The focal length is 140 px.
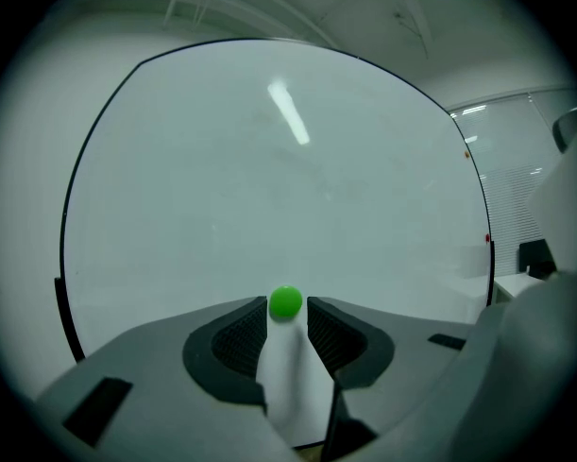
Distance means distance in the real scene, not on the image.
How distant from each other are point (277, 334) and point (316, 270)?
0.076m

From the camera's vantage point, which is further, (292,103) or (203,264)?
(292,103)

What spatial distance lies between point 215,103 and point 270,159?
0.399 feet

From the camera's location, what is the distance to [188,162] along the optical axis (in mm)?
126

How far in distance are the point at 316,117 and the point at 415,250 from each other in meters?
0.229

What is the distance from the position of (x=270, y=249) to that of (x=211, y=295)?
0.233ft

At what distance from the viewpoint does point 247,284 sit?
12.4 centimetres

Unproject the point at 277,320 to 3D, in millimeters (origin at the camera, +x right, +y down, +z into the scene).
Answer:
(-11, 88, 126)

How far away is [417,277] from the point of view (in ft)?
0.521

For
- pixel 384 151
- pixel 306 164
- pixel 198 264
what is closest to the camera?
pixel 198 264

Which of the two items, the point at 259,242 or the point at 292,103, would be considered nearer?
the point at 259,242

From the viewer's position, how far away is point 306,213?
0.140 m

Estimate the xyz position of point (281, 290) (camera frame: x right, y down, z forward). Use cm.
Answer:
(-0.6, 5.6, 12.8)

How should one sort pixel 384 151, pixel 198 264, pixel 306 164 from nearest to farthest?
pixel 198 264 < pixel 306 164 < pixel 384 151

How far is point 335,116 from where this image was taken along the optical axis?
164mm

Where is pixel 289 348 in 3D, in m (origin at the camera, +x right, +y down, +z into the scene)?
(0.001, 0.121, 0.123)

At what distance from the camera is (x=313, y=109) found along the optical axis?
16.0 centimetres

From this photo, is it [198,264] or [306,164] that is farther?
[306,164]

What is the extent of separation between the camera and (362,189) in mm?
155

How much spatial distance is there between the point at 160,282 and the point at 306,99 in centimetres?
29.0

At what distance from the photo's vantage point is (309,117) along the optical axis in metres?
0.156

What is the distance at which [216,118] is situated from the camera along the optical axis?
13.6 cm

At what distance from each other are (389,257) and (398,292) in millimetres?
52
